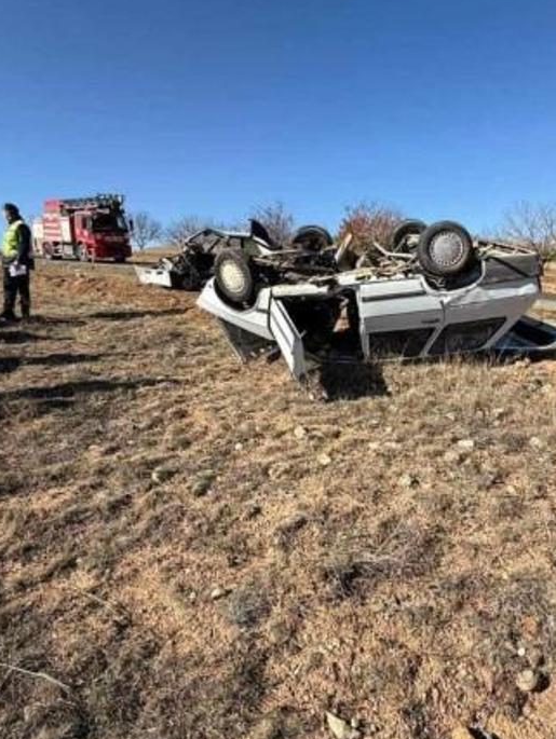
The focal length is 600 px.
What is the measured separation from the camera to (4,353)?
23.1 feet

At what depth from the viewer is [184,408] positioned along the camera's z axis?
5185mm

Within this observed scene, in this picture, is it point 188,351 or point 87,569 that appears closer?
point 87,569

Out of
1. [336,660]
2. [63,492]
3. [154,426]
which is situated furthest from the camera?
[154,426]

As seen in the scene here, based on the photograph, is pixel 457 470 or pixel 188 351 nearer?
pixel 457 470

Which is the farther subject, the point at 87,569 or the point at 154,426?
the point at 154,426

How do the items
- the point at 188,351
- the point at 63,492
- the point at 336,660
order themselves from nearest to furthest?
the point at 336,660
the point at 63,492
the point at 188,351

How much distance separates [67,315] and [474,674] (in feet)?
28.3

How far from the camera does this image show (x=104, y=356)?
6938 millimetres

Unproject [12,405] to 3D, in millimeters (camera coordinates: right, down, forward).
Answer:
(-2206, 296, 5194)

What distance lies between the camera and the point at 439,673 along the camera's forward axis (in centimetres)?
210

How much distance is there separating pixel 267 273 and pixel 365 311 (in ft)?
4.74

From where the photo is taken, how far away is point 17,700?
2052 millimetres

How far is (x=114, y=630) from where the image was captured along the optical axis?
7.89 feet

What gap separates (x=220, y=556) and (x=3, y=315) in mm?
7100

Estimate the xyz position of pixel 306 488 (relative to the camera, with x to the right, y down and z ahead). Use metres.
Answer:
(0.17, 0.71, 3.59)

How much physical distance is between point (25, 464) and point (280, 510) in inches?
70.6

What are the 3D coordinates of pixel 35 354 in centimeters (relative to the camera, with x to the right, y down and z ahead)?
(-272, -17, 699)

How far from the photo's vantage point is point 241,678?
7.01ft

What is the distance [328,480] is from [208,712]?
6.01 feet

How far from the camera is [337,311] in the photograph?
625 cm

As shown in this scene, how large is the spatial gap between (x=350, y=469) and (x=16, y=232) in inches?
267

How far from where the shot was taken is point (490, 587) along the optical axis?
253 cm
